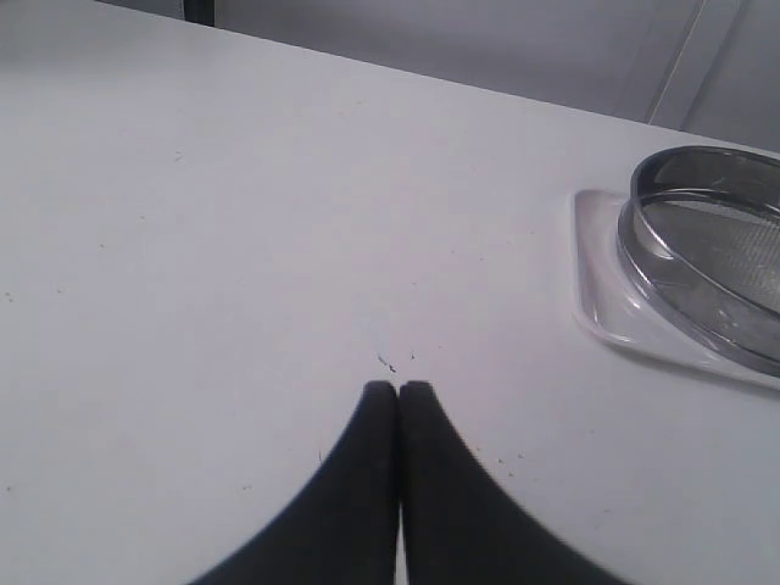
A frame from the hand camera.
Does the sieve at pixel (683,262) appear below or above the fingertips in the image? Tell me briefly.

The sieve at pixel (683,262) appears above the fingertips in the image.

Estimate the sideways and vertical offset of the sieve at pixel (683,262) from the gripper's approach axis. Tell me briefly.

Shift 182mm right and 59mm down.

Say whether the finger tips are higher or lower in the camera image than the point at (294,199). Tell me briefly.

In the camera image, the finger tips appear lower than the point at (294,199).

